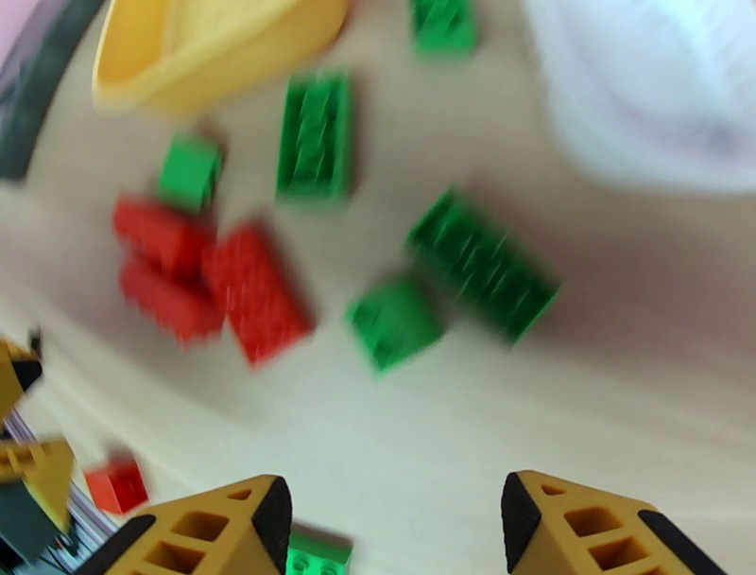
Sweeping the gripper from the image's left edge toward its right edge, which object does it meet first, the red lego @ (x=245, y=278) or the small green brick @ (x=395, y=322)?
The red lego
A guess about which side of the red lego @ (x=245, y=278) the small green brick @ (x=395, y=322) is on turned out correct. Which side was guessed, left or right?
Right
